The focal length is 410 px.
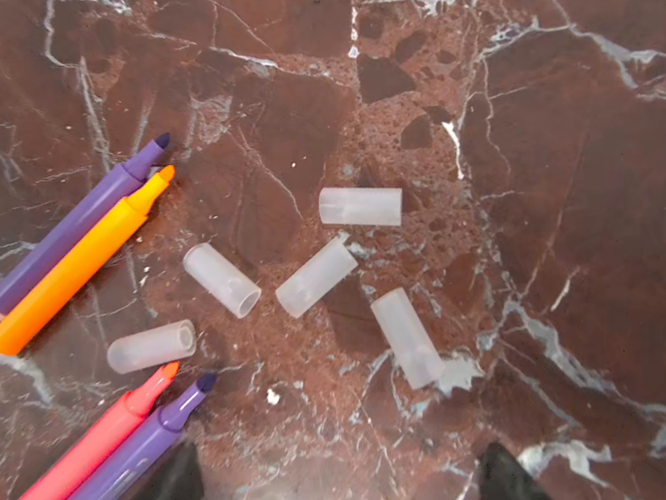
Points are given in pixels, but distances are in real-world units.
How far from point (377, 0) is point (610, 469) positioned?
0.218m

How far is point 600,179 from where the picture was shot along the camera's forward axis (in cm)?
17.2

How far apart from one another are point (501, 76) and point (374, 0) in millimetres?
76

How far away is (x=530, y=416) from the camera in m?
0.164

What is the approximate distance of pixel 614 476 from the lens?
156mm

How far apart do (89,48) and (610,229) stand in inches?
11.45

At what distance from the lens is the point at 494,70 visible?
0.189 m

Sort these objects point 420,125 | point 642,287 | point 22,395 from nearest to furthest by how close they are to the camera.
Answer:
point 642,287, point 420,125, point 22,395

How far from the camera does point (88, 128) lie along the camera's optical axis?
9.17 inches

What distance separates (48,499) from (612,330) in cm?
24.6

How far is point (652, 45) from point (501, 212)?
0.314 feet

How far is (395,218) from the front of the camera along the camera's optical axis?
17.9 cm

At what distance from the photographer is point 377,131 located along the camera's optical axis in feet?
0.643

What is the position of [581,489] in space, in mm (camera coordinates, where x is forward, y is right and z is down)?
(158, 92, 82)

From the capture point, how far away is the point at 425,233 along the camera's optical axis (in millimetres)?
184

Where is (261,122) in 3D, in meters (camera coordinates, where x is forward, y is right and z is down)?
(0.210, -0.037, -0.062)

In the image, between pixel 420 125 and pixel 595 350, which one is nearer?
pixel 595 350

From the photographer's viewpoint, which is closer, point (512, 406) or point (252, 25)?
point (512, 406)

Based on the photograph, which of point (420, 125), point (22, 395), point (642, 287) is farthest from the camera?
point (22, 395)

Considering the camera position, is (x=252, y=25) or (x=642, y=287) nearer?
(x=642, y=287)

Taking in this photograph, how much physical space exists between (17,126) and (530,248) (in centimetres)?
28.9

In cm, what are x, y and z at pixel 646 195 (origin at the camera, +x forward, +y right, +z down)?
(16.8, 12.8, -2.1)

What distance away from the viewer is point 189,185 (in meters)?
0.213
